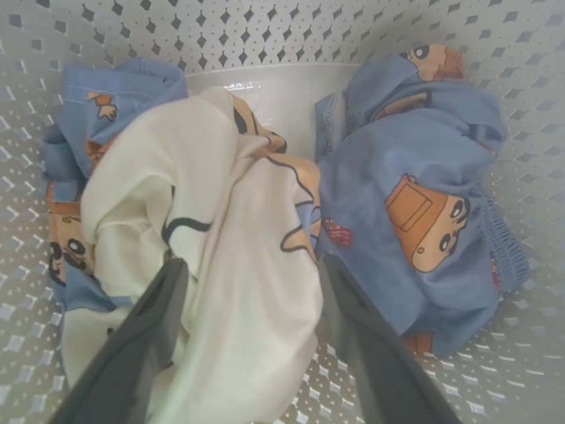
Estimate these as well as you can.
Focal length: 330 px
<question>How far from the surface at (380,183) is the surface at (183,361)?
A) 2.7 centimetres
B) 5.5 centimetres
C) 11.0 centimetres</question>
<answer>C) 11.0 centimetres</answer>
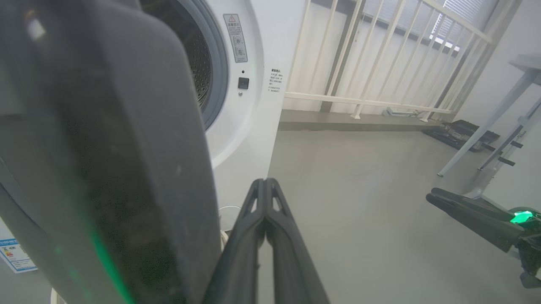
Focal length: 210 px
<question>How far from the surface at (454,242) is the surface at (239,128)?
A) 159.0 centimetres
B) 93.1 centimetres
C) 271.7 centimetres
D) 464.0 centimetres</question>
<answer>B) 93.1 centimetres</answer>
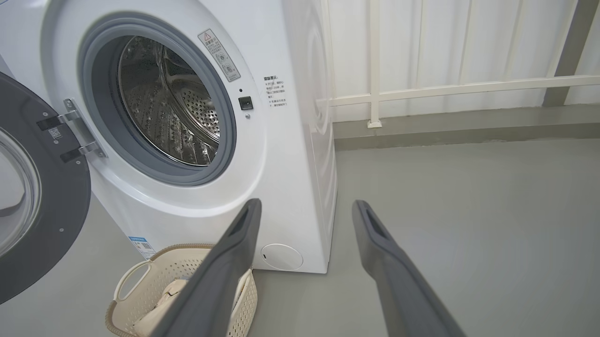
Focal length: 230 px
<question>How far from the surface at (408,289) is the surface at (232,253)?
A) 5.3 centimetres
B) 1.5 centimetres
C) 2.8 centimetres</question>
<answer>A) 5.3 centimetres</answer>
